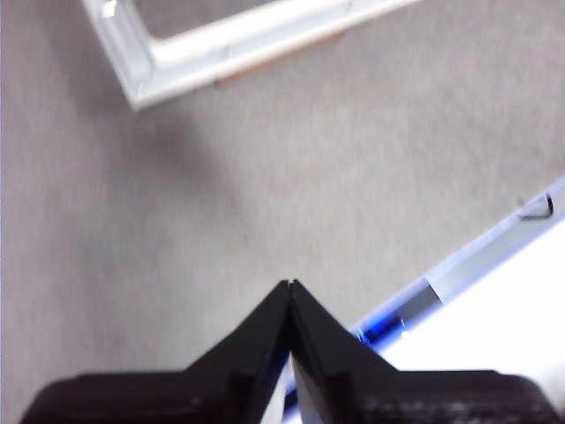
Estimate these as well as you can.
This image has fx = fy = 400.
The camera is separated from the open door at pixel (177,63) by 320mm.
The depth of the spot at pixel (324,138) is 376mm.
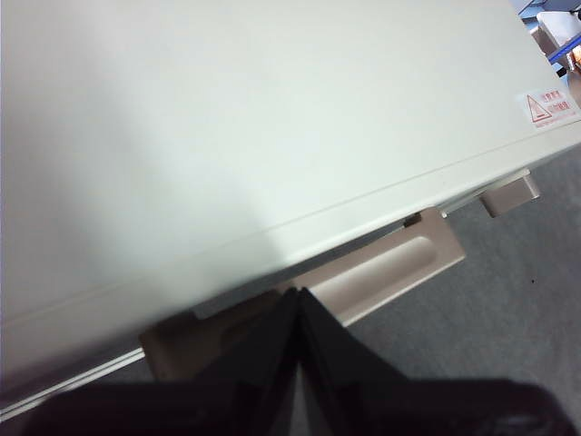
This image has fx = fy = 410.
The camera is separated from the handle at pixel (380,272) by 169mm.
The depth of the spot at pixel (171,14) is 153mm.
